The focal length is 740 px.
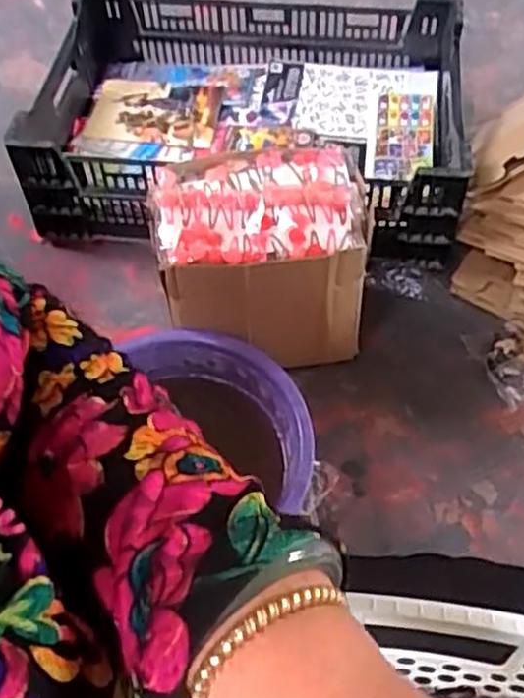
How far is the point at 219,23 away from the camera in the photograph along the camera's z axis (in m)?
1.206

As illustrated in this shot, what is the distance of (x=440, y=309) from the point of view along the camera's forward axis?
1016 mm

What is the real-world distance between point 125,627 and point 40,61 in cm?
148.9

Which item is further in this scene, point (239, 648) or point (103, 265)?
point (103, 265)

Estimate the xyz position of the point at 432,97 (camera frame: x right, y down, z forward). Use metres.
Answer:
(0.260, -0.384, 1.114)

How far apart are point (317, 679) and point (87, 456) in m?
0.118

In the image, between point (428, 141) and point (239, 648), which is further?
point (428, 141)

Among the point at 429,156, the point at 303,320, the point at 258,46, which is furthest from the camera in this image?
the point at 258,46

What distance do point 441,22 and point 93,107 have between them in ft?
1.900

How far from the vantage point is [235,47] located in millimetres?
1214

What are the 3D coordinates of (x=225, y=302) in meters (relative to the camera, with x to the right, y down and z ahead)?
(-0.041, -0.053, 0.833)

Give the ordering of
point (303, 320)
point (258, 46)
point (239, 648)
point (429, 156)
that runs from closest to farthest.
point (239, 648) → point (303, 320) → point (429, 156) → point (258, 46)

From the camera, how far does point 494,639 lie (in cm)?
31.5

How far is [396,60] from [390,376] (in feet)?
1.836

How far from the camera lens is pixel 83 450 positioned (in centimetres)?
28.1

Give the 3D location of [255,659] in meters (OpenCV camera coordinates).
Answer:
(-0.002, 0.091, 0.219)

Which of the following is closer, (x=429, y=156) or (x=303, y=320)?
(x=303, y=320)

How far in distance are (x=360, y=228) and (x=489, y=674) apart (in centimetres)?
55.5

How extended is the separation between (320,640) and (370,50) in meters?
1.138

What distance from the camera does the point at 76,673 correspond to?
9.29 inches

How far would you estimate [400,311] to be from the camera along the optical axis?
101.5 centimetres

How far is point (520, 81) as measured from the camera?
4.293 feet

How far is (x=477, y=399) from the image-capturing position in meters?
0.930
